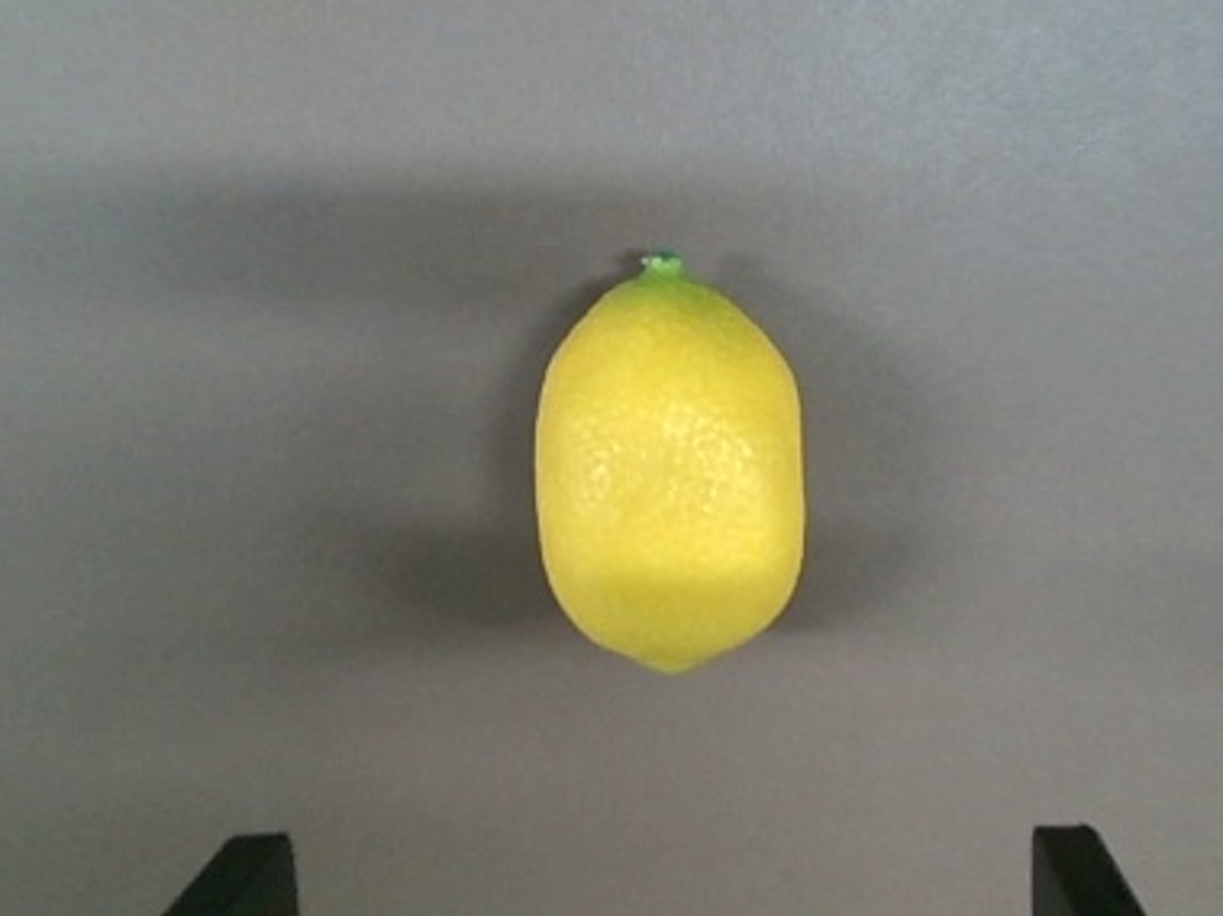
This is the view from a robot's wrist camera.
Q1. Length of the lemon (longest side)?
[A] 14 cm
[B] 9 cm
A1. B

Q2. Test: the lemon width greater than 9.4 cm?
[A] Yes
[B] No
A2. B

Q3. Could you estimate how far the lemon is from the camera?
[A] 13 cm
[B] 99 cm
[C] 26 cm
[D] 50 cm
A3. C

